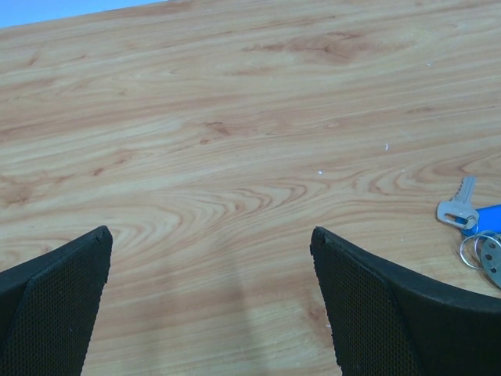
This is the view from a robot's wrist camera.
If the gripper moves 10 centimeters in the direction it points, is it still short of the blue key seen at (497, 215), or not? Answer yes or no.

No

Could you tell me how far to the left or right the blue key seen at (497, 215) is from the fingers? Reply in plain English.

The sideways correction needed to align the end effector with the blue key seen at (497, 215) is 20.2 centimeters to the right.

